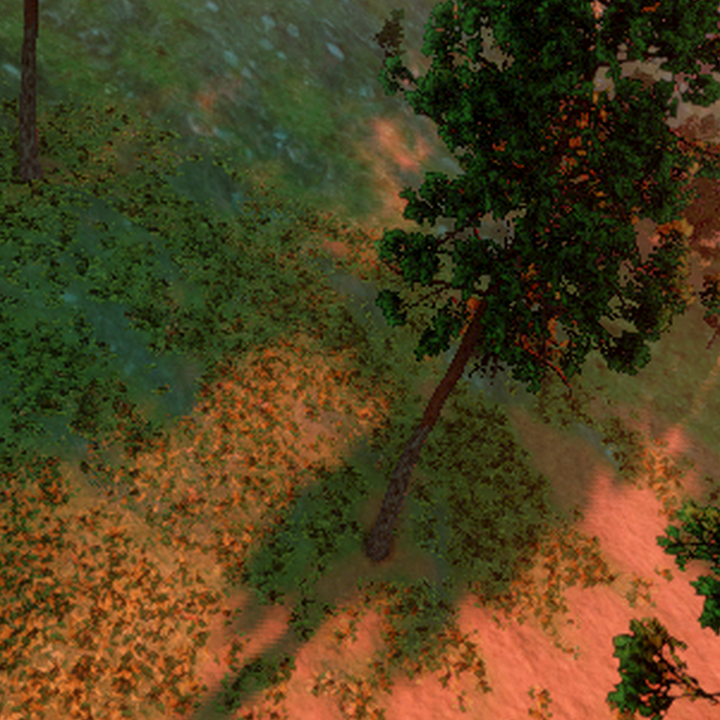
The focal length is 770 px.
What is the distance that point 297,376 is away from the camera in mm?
31509

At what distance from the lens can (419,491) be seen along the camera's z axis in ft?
97.2

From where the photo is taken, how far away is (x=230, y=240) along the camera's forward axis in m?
36.2

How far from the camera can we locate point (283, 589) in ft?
85.1

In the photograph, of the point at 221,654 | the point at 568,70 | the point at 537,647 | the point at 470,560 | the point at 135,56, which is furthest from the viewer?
the point at 135,56

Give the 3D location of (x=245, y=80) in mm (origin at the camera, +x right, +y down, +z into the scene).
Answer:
(-6132, -15189, 42467)

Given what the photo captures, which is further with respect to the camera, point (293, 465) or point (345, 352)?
point (345, 352)

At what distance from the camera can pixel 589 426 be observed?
35.7 meters

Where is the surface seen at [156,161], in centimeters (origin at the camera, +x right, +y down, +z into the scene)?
(-936, -920, 3649)

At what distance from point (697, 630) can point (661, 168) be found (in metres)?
20.4

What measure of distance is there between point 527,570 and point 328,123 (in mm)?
27362

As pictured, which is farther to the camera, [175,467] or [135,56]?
[135,56]

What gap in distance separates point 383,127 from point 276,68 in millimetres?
6982

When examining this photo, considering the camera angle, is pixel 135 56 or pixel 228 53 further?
pixel 228 53

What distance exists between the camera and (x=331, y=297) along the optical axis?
117 feet

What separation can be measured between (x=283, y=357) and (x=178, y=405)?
16.6 ft

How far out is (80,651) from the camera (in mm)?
22472

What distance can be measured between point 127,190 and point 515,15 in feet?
78.4

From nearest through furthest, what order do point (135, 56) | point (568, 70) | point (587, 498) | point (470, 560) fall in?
point (568, 70), point (470, 560), point (587, 498), point (135, 56)

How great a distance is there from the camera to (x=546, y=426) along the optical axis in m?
35.4

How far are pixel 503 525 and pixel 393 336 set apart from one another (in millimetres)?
10517

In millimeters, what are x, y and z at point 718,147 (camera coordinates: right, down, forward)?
(7638, -4502, 15904)

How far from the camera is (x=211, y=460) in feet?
91.2
